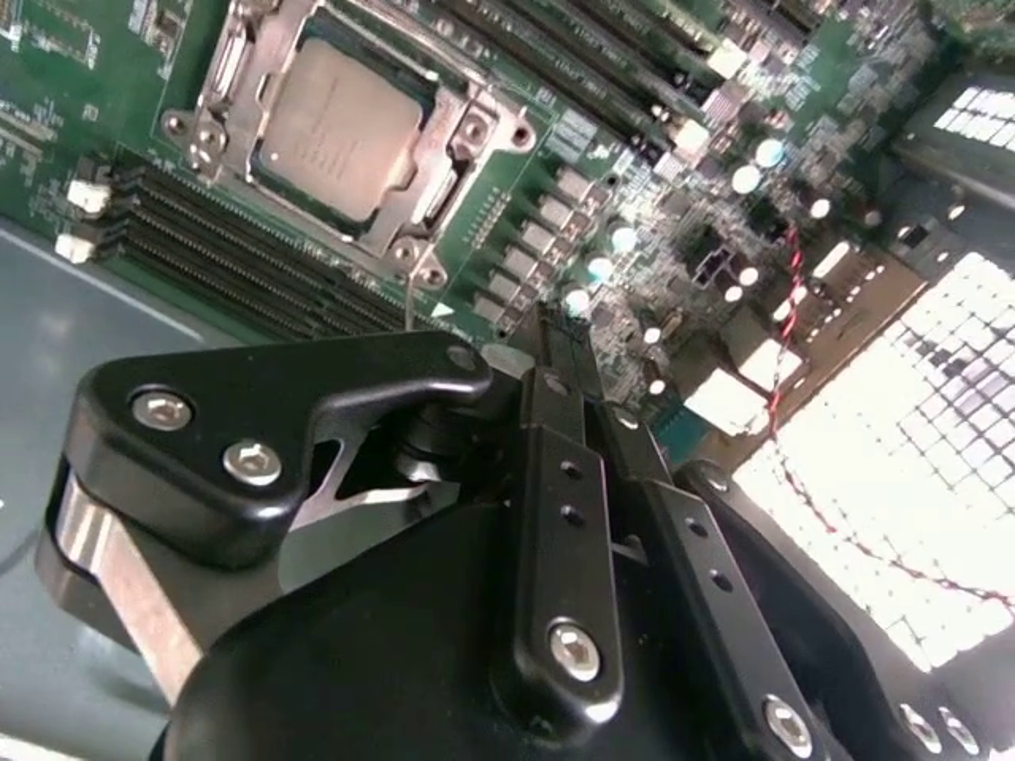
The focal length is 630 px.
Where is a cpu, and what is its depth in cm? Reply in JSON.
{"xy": [341, 129], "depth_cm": 18.9}
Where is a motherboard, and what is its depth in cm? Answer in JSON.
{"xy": [95, 48], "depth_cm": 18.9}
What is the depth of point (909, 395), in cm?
16.4
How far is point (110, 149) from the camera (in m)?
0.204
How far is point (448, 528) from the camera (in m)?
0.080
